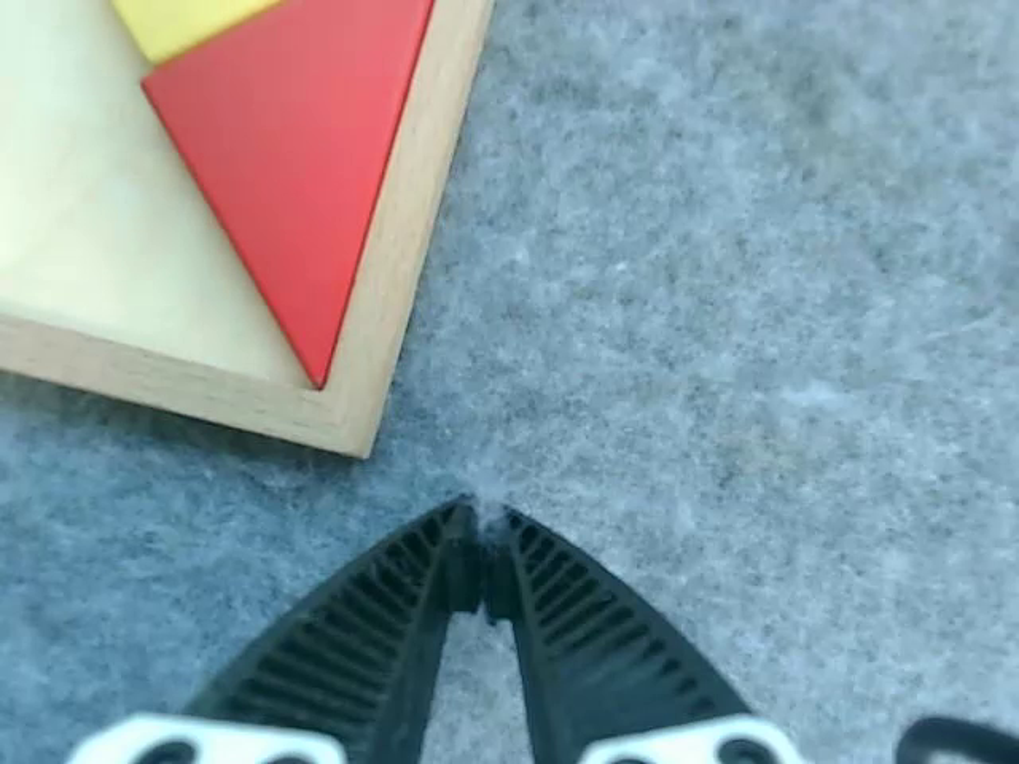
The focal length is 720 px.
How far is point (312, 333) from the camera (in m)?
0.129
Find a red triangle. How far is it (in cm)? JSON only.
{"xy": [281, 112], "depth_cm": 13.4}
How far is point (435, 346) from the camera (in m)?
0.139
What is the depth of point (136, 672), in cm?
12.8
